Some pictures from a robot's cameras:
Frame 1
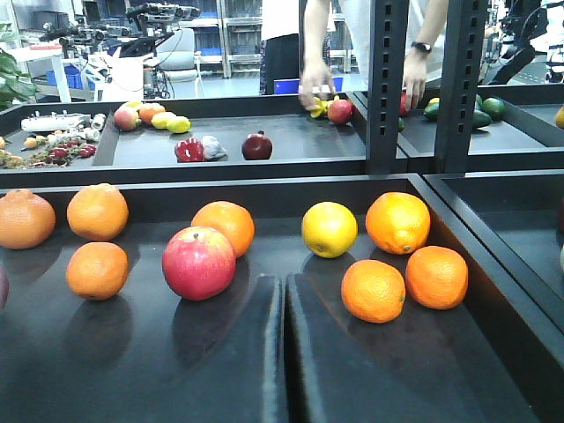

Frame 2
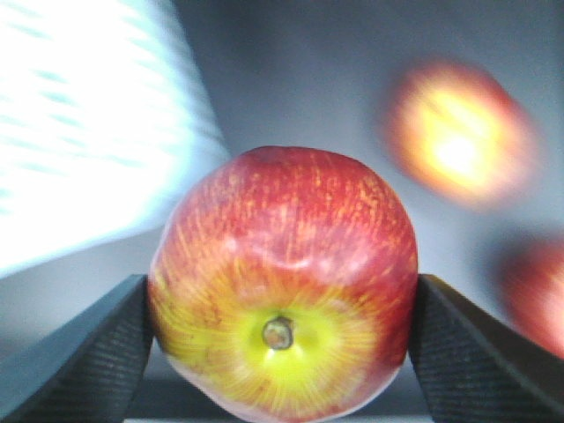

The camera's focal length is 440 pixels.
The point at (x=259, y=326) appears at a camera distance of 0.101 metres.
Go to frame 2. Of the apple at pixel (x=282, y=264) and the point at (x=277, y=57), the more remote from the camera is the point at (x=277, y=57).
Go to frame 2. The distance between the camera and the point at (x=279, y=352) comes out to 0.102 metres.
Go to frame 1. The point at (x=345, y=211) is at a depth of 0.648 metres.
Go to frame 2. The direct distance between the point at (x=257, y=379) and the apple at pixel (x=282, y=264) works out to 0.030 metres.
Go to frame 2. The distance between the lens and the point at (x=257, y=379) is 0.103 metres.
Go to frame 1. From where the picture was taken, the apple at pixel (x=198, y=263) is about 0.538 metres away.
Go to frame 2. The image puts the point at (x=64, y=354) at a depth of 0.079 metres.
